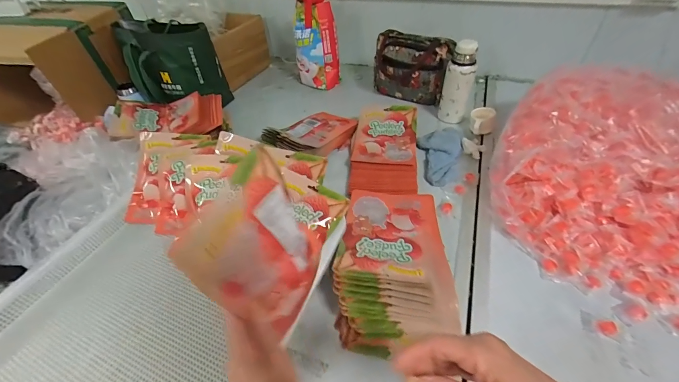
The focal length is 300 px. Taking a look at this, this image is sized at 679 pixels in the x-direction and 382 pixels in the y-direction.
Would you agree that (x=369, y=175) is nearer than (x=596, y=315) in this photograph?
No

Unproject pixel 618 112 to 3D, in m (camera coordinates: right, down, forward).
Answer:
(0.568, -0.159, 0.608)

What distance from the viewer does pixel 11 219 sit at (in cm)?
59.2

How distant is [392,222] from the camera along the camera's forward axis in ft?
1.943

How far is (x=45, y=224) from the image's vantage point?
23.97 inches

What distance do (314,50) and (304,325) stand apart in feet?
2.968

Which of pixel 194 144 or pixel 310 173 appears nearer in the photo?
pixel 310 173

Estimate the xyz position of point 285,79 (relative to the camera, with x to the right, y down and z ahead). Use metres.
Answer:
(-0.215, -0.446, 1.197)

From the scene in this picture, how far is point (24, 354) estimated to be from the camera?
0.481 meters

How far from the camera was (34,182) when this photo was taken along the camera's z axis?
69.9cm

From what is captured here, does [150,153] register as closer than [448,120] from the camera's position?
Yes

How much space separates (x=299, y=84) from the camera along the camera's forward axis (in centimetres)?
116.3

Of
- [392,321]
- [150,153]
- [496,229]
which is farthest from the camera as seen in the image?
[150,153]

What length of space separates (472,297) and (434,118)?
24.75 inches

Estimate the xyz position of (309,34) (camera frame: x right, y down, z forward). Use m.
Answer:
(-0.104, -0.534, 1.023)

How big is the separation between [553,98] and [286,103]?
0.785m

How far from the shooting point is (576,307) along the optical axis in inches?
19.78

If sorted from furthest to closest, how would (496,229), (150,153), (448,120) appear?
1. (448,120)
2. (150,153)
3. (496,229)

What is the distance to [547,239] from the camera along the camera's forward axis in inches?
22.48

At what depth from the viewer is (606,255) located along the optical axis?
52.9 centimetres

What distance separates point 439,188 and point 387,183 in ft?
0.406

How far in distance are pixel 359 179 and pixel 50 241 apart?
2.139 ft

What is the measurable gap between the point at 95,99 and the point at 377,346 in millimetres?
1157
